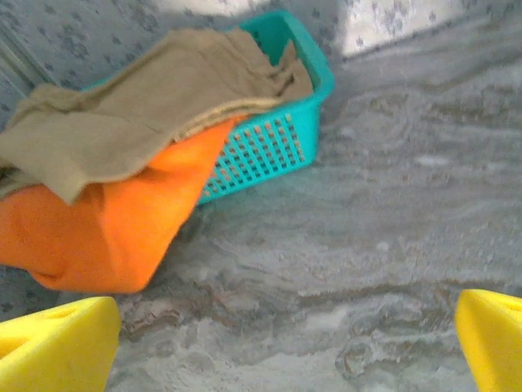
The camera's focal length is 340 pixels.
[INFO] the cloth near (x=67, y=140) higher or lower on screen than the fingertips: higher
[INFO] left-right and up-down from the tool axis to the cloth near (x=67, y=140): left by 203 millimeters; down by 25 millimeters
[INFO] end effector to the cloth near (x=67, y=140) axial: 230 millimeters
